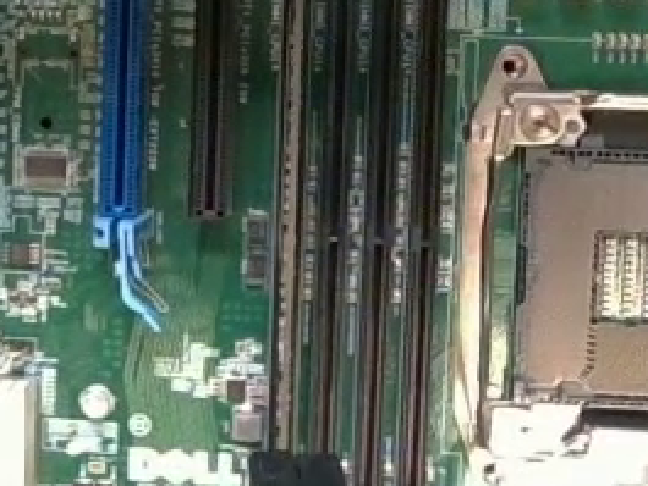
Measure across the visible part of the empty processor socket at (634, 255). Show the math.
Physical size ≈ 5.9 cm
Opposite edges: (625, 407), (641, 151)
Size in the image = √((641 - 625)² + (407 - 151)²) = 256 px
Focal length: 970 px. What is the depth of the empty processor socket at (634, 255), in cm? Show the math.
Distance from the camera = focal length × physical size / size in the image = 970 × 5.9 / 256 = 22.4 cm
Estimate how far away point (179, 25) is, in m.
0.23
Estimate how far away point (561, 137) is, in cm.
21.6
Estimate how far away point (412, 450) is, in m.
0.22
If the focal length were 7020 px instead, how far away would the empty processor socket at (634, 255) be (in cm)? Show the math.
Distance from the camera = focal length × physical size / size in the image = 7020 × 5.9 / 256 = 161.8 cm
